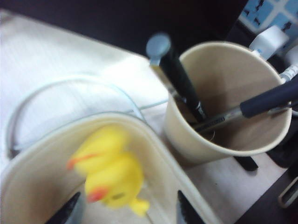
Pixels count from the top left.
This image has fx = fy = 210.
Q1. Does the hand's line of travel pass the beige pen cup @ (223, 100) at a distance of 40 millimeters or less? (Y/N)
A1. N

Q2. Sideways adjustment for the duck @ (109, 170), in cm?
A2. left: 2.2 centimeters

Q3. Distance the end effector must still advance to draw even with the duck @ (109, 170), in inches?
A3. 1.7 inches

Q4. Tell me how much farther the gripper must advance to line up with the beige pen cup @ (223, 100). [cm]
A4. 8.4 centimeters

